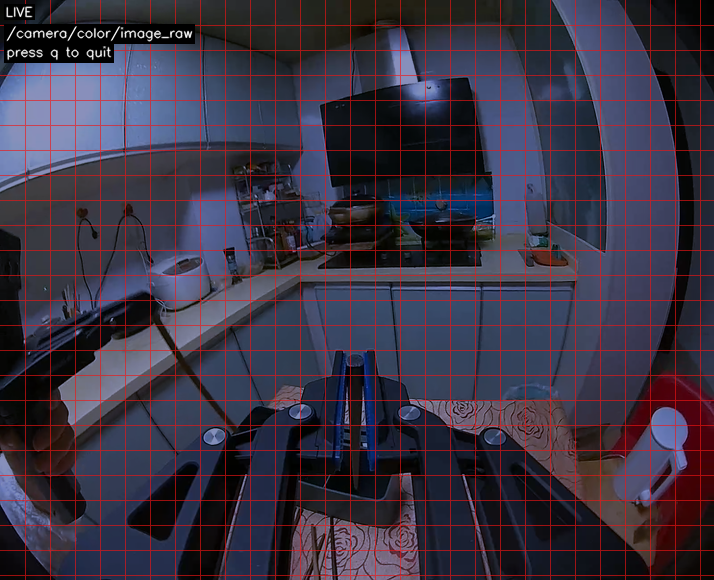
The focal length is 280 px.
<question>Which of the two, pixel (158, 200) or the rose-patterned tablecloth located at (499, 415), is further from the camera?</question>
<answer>pixel (158, 200)</answer>
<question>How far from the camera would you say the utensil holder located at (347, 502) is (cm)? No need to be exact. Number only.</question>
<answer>27</answer>
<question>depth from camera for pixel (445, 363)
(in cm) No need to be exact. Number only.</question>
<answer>113</answer>
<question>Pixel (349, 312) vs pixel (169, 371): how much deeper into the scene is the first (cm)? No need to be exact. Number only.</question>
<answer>57</answer>
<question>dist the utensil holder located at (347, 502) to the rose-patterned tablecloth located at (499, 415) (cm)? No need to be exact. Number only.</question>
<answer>34</answer>
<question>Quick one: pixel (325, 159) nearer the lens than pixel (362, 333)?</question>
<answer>no</answer>
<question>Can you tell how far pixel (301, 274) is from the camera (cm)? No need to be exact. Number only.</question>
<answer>124</answer>
